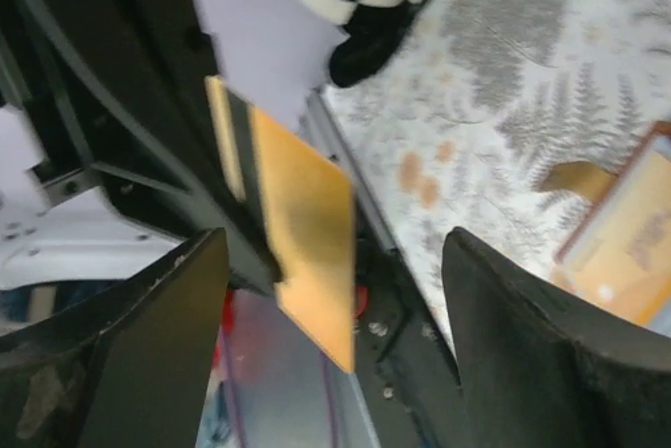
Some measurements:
Fingertips to the gold card near x=665, y=224, what's the distance? Tell me briefly.

Looks like 209 millimetres.

How far does the hand need to go straight ahead to be even with the tan credit card near x=286, y=181? Tell me briefly.

About 14 millimetres along the axis.

Is the tan credit card near x=286, y=181 on the gripper's right or left side? Tell me briefly.

Left, judging by the image.

